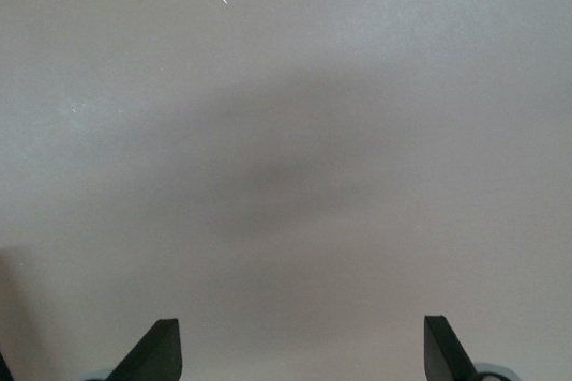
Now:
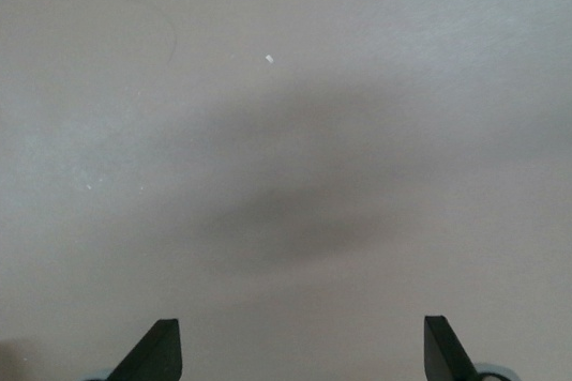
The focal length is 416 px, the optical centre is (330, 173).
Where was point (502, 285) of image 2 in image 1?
[417, 187]
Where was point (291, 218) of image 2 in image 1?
[247, 135]
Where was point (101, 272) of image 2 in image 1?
[86, 186]
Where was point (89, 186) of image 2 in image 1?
[74, 110]
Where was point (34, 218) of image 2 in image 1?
[26, 140]
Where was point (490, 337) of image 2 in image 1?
[409, 231]
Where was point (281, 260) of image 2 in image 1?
[239, 171]
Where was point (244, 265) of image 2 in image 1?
[209, 176]
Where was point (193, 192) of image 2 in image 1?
[164, 114]
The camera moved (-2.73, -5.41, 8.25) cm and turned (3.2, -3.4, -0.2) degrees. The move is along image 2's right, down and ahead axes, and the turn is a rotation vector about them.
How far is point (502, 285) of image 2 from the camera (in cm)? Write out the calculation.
Match in image 1: (417, 187)
Lens distortion: small
Without the rotation = (417, 187) rotated by (-3.2, 3.4, 0.2) degrees = (443, 211)
Disparity in y = 211 - 285 = -74 px
Pixels from centre = 211 - 173 = 38 px
Depth = (focal length × move down - pixels from centre × move ahead) / disparity = (416 × (-5.41) - 38 × 8.25) / (-74) = (-2250.56 - 313.5) / (-74) = -2564.06 / (-74) = 34.6 cm
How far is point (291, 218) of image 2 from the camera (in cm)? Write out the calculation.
Match in image 1: (247, 135)
Lens distortion: small
Without the rotation = (247, 135) rotated by (-3.2, 3.4, 0.2) degrees = (273, 158)
Disparity in y = 158 - 218 = -60 px
Pixels from centre = 158 - 173 = -15 px
Depth = (focal length × move down - pixels from centre × move ahead) / disparity = (416 × (-5.41) - (-15) × 8.25) / (-60) = (-2250.56 - (-123.75)) / (-60) = -2126.81 / (-60) = 35.4 cm
